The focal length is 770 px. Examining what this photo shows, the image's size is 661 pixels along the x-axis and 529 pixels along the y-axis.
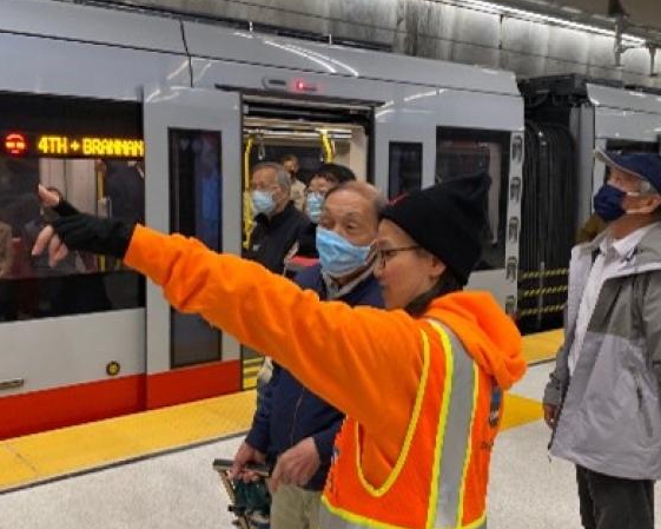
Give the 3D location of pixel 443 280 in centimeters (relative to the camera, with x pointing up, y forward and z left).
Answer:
(-3, 142, -21)

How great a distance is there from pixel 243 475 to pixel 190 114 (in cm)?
273

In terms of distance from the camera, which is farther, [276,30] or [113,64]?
[276,30]

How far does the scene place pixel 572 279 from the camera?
8.90ft

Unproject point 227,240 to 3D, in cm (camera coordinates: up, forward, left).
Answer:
(15, 480, 64)

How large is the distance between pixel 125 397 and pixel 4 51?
2.01 metres

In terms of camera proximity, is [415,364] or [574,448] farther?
[574,448]

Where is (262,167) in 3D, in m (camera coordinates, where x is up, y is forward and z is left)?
(0.48, 3.85, 0.34)

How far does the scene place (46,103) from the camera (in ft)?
13.3

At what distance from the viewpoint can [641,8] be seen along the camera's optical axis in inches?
463

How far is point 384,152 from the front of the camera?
18.4 feet

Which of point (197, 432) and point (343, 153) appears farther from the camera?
point (343, 153)

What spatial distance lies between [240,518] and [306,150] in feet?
19.5

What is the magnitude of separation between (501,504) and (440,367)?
2.71 m

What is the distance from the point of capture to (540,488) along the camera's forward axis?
3855 mm

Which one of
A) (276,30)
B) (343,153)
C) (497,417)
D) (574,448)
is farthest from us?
(343,153)

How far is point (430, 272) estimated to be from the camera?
139 cm

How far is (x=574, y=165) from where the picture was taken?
7503 mm

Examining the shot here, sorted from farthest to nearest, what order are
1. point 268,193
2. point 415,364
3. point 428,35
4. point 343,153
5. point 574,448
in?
point 428,35
point 343,153
point 268,193
point 574,448
point 415,364

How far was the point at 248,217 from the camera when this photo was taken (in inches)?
225

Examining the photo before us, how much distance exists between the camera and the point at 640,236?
7.41 ft

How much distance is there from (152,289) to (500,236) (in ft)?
10.8

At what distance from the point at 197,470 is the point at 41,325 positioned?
3.74 ft
